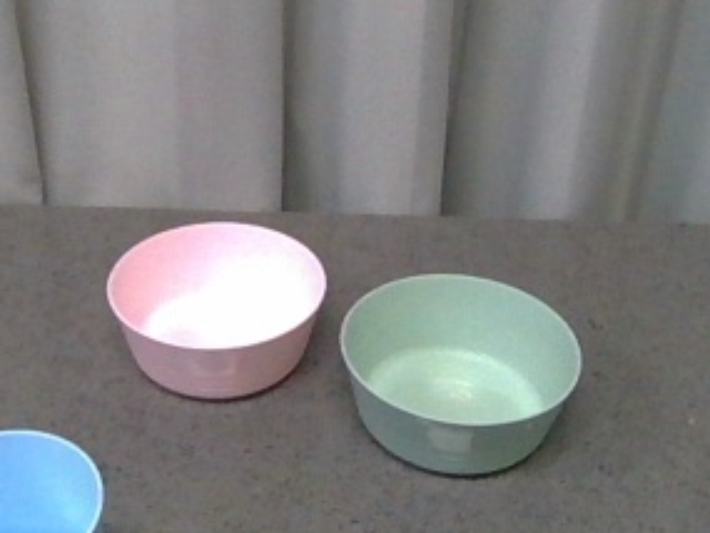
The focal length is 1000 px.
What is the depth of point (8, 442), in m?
0.394
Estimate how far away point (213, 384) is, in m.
0.523
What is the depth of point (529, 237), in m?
0.681
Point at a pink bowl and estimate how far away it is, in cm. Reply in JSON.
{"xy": [213, 300], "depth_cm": 60.2}
